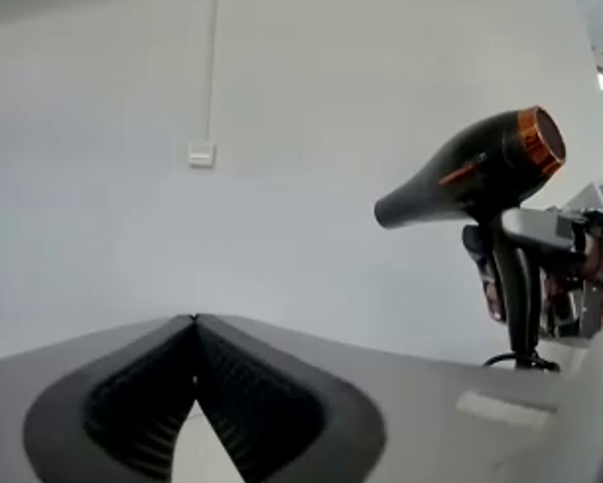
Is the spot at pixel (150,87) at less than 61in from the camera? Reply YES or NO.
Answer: YES
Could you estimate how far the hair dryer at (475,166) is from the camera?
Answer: 9.5in
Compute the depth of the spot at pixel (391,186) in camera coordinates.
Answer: 42.0in
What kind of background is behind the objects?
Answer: The background is a plain, pale wall indoors.
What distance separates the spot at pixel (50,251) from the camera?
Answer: 37.1in
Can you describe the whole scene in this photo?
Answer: A robot gripper on the right holds up a black hair dryer with orange trim in front of a plain pale wall. The dark, ridged fingers of the camera's own gripper show at the bottom. A small white box is fixed to the wall, with a thin line running up from it.
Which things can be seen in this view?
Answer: A black and orange hair dryer, a robot gripper holding it, another gripper's dark fingers, and a small white box on the wall are in view.
